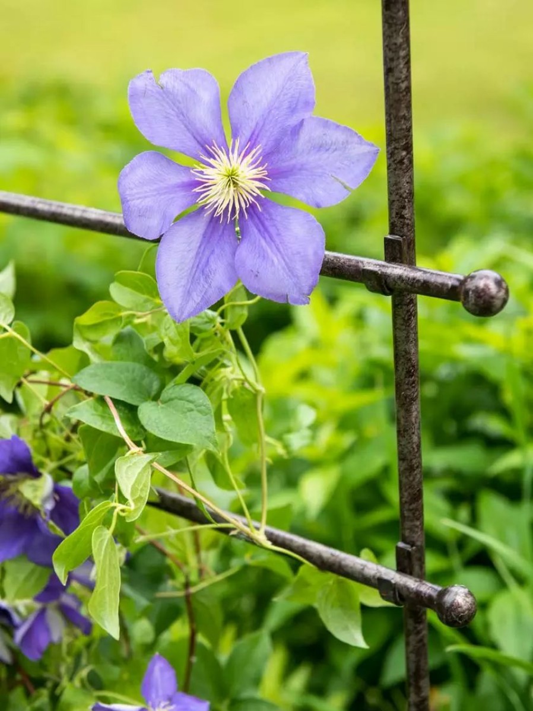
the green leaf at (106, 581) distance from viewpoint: 27 inches
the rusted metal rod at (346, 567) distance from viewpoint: 31 inches
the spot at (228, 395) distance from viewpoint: 32 inches
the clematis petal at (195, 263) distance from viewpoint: 28 inches
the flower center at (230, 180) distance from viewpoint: 28 inches
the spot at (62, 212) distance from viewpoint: 34 inches
